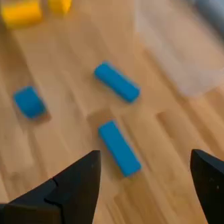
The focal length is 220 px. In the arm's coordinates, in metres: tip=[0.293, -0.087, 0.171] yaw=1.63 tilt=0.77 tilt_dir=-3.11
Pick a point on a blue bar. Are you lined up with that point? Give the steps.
Blue bar: at (120, 147)
Going straight down, the gripper lands at: (131, 193)
Gap right in the image: about -0.016 m
Gap up in the image: about 0.056 m
Image right, in the arm's axes = (cos(yaw), sin(yaw)) = (cos(1.63), sin(1.63)) = (-0.059, 0.998)
Image up, in the arm's axes = (-sin(yaw), cos(yaw)) = (-0.998, -0.059)
Move = gap right * image right + gap up * image up = -0.016 * (-0.059, 0.998) + 0.056 * (-0.998, -0.059) = (-0.055, -0.019) m
Target = tip + move = (0.293, -0.087) + (-0.055, -0.019) = (0.238, -0.106) m
Length of the move = sqrt((-0.055)^2 + (-0.019)^2) = 0.058 m
Lined up (within 0.02 m)? 0.058 >= 0.02, so no
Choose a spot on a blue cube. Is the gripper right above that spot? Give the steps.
Blue cube: at (30, 103)
Going straight down, the gripper lands at: (131, 193)
Gap right in the image: about -0.138 m
Gap up in the image: about 0.112 m
Image right, in the arm's axes = (cos(yaw), sin(yaw)) = (cos(1.63), sin(1.63)) = (-0.059, 0.998)
Image up, in the arm's axes = (-sin(yaw), cos(yaw)) = (-0.998, -0.059)
Move = gap right * image right + gap up * image up = -0.138 * (-0.059, 0.998) + 0.112 * (-0.998, -0.059) = (-0.104, -0.144) m
Target = tip + move = (0.293, -0.087) + (-0.104, -0.144) = (0.189, -0.231) m
Length of the move = sqrt((-0.104)^2 + (-0.144)^2) = 0.178 m
Lined up (within 0.02 m)? 0.178 >= 0.02, so no
